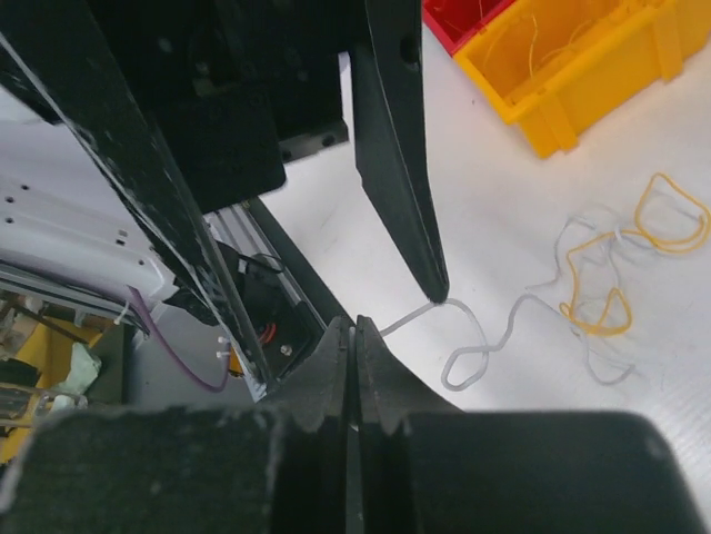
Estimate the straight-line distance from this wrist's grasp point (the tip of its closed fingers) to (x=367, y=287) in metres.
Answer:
0.337

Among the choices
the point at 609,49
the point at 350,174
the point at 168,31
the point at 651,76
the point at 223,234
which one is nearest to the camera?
the point at 168,31

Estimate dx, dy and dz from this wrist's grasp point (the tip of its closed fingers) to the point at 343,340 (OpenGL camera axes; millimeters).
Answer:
(-2, -1, 33)

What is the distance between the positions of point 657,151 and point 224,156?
33.9 cm

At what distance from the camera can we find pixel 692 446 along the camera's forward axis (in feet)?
0.856

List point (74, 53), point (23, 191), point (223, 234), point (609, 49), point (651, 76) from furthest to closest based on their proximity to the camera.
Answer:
point (223, 234) > point (23, 191) > point (651, 76) > point (609, 49) > point (74, 53)

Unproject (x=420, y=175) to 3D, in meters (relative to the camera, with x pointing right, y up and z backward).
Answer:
(0.021, 0.032, -0.143)

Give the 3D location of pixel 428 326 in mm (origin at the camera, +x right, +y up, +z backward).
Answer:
(68, -51, -415)

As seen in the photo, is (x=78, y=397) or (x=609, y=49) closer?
(x=609, y=49)

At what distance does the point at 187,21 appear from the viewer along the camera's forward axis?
12.5 cm

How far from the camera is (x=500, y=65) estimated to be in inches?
16.66

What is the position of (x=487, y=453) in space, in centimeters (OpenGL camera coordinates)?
(0.9, -1.3, -3.1)

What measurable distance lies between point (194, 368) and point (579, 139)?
590 mm

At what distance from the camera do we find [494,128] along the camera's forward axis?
45.1 centimetres

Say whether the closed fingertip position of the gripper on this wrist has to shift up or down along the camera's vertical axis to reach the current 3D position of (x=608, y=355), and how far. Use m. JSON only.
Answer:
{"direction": "down", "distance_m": 0.041}

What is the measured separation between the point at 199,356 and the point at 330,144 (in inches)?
22.20

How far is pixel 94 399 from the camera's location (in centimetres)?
79.6

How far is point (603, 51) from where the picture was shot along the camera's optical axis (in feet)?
1.026

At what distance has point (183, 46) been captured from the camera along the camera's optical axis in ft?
0.424

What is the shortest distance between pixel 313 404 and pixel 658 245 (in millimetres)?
330

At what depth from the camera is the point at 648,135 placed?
0.345 metres

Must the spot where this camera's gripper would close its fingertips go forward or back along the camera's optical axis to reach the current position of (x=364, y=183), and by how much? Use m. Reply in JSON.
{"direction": "forward", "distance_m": 0.037}

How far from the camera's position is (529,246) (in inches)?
14.85

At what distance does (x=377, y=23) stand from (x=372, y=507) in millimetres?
125

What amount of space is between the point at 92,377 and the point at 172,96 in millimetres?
856

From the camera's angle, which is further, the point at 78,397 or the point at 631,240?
the point at 78,397

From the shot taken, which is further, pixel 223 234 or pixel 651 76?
pixel 223 234
